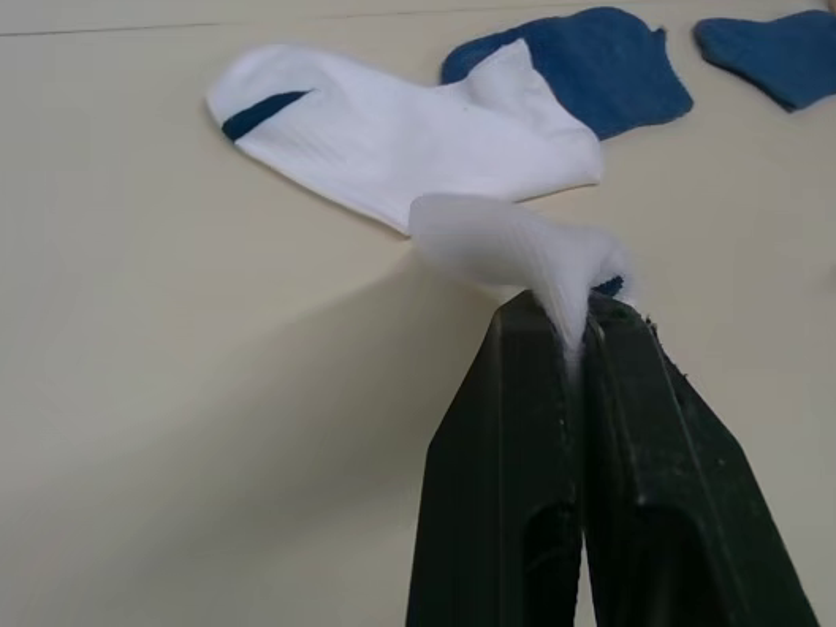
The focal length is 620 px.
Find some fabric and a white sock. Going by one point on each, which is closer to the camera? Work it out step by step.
Fabric: pixel (605, 65), depth ≈ 35.8 cm
White sock: pixel (374, 140), depth ≈ 27.2 cm
Depths: 27.2 < 35.8
Closer to the camera: white sock
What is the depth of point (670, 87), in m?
0.367
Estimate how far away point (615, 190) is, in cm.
31.4
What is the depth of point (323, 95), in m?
0.269
